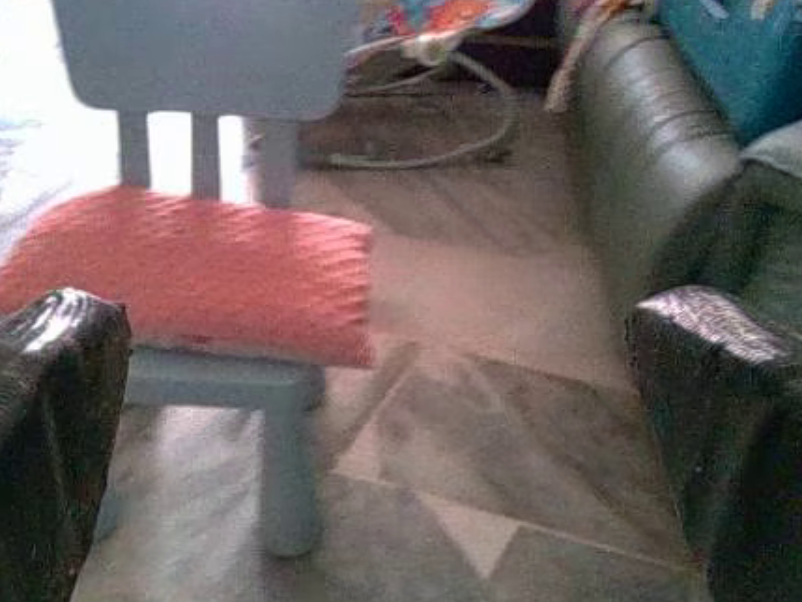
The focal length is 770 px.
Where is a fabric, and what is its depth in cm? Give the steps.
Pixel: (210, 275)
Edge pixels: (13, 247), (366, 299)
Size in the image = sqrt((366 - 13)^2 + (299 - 247)^2) = 357 px
True size ≈ 39.3 cm
Distance from the camera = focal length * true size / size in the image = 770 * 39.3 / 357 = 84.8 cm
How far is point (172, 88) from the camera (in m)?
0.894
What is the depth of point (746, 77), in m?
0.923
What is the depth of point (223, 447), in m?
1.050
